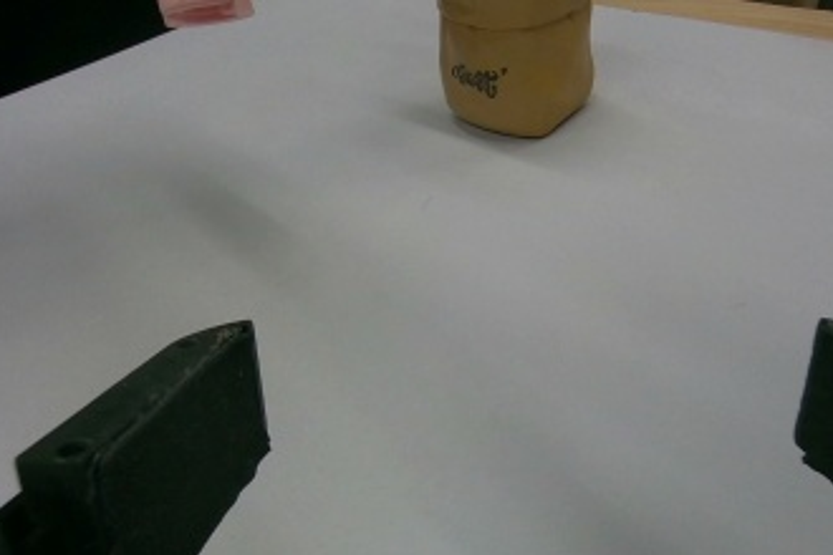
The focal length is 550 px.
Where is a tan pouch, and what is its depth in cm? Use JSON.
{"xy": [513, 44], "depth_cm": 26.0}
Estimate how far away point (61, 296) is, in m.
0.262
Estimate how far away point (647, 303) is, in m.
0.203
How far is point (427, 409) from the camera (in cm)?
18.5
